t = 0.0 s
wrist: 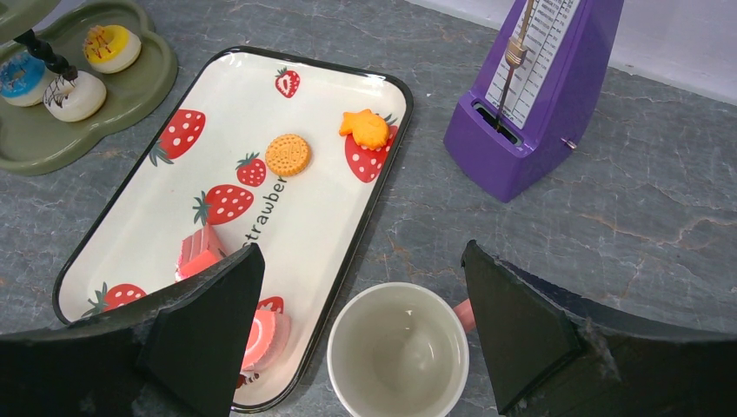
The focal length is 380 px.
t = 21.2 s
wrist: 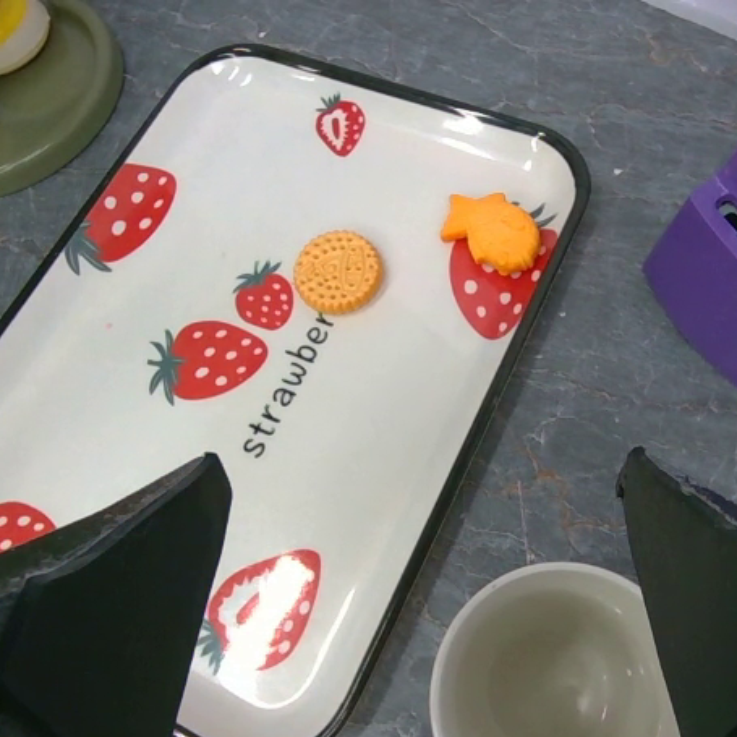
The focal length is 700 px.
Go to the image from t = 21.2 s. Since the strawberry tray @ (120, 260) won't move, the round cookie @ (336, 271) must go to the left in the image to meet it.
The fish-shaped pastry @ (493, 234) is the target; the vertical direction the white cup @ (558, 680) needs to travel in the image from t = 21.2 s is up.
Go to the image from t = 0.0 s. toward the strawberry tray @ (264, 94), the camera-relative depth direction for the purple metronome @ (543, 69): farther
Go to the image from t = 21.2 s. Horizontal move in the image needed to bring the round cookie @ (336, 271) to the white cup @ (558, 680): right.
